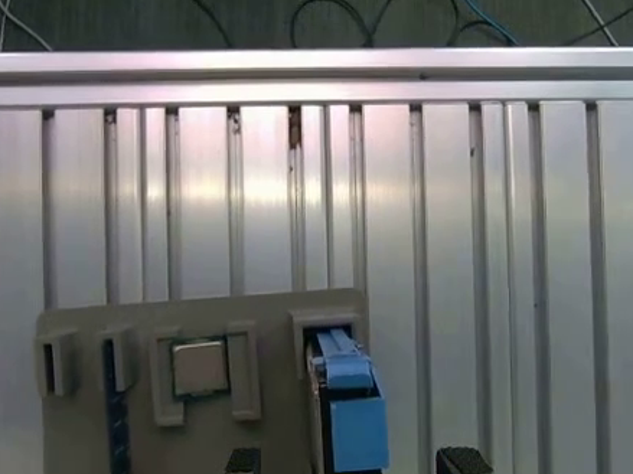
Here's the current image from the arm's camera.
### Where along the depth axis is the point at (x=444, y=16), counting from the camera? A rough figure will do.
126 centimeters

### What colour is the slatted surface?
Silver

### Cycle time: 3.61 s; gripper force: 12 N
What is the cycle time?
The cycle time is 3.61 s.

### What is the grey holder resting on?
The slatted metal surface

### Tell me if the small square processor chip at pixel (x=199, y=366) is nearer to the camera than 20 centimeters.
No

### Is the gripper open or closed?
Open

